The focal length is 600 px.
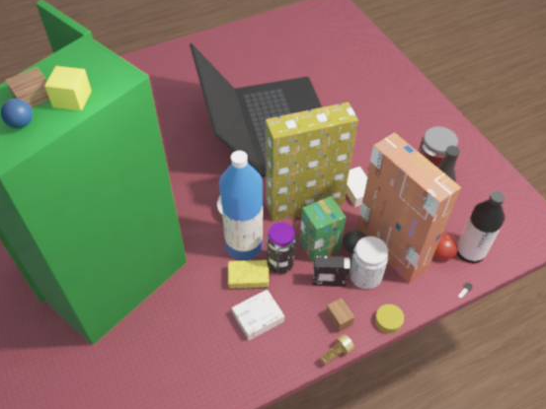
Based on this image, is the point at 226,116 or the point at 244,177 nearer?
the point at 244,177

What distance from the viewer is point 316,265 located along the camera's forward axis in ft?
4.249

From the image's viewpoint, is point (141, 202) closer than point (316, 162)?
Yes

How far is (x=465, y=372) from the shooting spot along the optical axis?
2.115 metres

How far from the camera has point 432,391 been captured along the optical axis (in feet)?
6.795

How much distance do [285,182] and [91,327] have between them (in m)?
0.517

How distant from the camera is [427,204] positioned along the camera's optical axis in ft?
3.801

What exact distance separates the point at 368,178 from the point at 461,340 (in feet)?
3.821

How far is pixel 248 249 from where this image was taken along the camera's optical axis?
136.9cm

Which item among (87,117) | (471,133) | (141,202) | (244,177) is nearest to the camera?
(87,117)

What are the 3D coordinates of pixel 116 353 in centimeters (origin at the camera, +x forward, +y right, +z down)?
(126.1, -32.9, 31.2)

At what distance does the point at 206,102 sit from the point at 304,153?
0.301m

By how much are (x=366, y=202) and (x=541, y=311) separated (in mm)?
1291

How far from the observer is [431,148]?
1426 millimetres

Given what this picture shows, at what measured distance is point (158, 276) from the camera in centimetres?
132.8

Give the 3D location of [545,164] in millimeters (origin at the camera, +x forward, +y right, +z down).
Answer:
(2711, 1233, -183)

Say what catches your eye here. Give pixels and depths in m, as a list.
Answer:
- block (340,315): 1.272 m
- bolt (338,349): 1.240 m
- box (258,314): 1.285 m

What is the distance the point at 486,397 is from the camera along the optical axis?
6.755 ft
